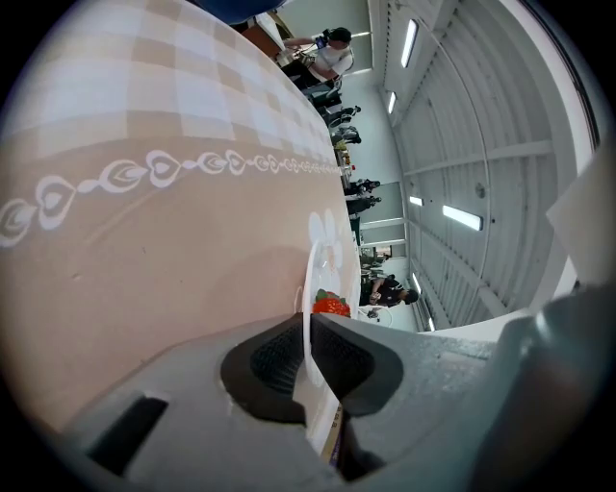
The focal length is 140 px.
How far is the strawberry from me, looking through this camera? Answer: 14 cm.
